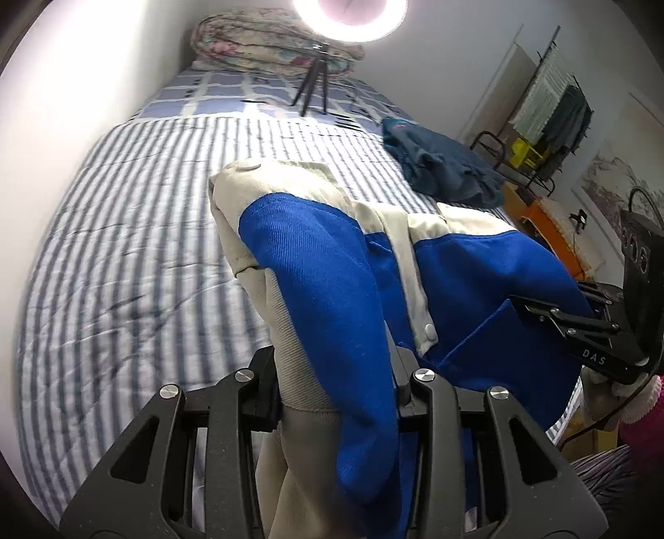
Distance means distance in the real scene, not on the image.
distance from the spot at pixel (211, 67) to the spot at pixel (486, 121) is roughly ninety-four inches
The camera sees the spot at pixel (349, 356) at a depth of three inches.
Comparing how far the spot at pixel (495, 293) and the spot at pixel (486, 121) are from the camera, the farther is the spot at pixel (486, 121).
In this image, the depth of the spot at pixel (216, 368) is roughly six inches.
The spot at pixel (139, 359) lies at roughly six inches from the camera.
